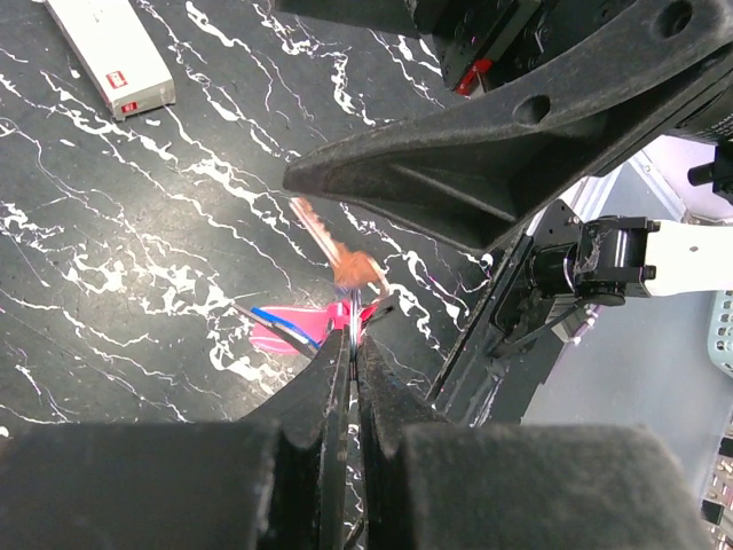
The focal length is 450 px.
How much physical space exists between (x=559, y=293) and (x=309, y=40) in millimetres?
393

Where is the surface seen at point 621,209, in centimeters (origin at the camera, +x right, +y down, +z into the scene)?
(38.0, -10.0, 64.5)

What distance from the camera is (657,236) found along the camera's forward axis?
1.359 ft

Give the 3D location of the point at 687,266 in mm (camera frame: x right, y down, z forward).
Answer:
(297, -10, 400)

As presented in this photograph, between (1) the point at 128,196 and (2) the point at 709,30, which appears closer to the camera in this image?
(2) the point at 709,30

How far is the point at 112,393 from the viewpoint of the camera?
0.36 meters

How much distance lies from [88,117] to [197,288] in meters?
0.17

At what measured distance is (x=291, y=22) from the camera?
1.489 ft

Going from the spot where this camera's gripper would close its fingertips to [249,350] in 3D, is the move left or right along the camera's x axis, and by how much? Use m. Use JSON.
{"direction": "left", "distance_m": 0.098}

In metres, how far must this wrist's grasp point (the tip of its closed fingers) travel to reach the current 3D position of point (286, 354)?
0.29

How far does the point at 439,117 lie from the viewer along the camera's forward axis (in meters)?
0.13

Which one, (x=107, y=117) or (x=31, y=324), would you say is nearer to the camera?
(x=31, y=324)

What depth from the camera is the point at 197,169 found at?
1.326 ft

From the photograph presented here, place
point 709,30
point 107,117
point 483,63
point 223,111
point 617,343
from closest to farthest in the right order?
point 709,30
point 483,63
point 107,117
point 223,111
point 617,343

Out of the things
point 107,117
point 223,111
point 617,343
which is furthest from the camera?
point 617,343

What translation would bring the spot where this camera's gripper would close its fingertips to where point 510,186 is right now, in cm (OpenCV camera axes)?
(5.4, -5.0, 0.4)

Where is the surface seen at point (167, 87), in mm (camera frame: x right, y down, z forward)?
(-160, -160, 375)

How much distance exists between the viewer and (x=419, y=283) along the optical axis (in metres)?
0.49

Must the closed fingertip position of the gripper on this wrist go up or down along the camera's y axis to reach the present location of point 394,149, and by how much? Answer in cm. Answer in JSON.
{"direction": "up", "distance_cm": 5.7}

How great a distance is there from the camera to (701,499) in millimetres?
673

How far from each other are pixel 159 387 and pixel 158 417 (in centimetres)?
2.5

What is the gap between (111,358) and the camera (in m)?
0.36

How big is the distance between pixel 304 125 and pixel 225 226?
0.13 meters

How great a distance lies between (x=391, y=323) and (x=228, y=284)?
0.560 ft

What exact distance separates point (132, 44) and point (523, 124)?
1.177 ft

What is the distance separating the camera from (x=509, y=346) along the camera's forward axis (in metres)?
0.52

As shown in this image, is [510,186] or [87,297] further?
[87,297]
